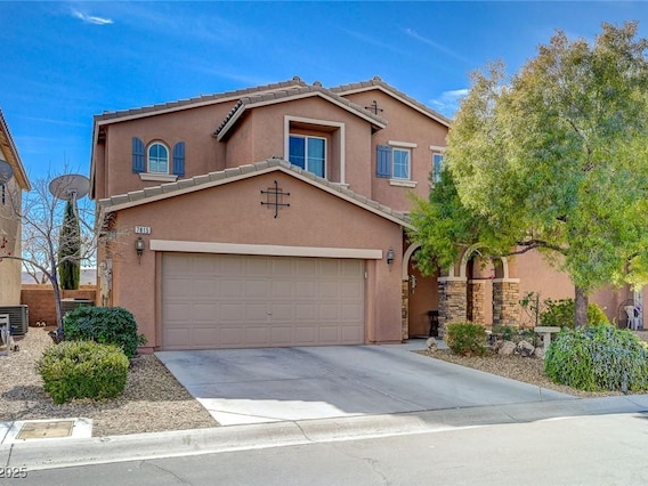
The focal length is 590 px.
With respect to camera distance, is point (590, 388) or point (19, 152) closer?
point (590, 388)

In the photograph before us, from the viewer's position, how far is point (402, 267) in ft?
51.4

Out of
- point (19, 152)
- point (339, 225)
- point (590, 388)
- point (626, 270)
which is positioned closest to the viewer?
point (590, 388)

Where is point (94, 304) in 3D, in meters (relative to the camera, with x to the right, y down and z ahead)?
(-7.68, 2.04, 19.86)

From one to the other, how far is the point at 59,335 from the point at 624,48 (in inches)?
451

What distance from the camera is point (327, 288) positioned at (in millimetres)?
14664

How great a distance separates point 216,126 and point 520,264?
10.5 m

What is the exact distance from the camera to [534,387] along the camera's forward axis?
9972 mm

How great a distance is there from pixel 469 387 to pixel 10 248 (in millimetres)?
15131

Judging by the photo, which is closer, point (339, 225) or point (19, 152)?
point (339, 225)

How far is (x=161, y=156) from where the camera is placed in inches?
685

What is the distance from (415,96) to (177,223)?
10.3m

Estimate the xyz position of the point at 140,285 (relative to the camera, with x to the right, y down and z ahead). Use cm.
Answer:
(-392, 92, 1272)

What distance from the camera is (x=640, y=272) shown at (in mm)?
11473

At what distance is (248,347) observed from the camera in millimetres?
13792

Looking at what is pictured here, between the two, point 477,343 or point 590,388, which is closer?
point 590,388

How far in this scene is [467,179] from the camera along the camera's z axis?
40.2 ft

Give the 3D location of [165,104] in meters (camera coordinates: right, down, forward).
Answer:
(-4.59, -4.02, 17.25)

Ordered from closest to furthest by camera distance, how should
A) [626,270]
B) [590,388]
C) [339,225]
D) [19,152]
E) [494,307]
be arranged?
[590,388], [626,270], [339,225], [494,307], [19,152]

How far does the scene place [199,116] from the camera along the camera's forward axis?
17.9 m

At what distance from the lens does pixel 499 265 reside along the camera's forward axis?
17.2 metres

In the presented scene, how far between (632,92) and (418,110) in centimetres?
923

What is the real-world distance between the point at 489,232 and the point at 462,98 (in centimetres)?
310
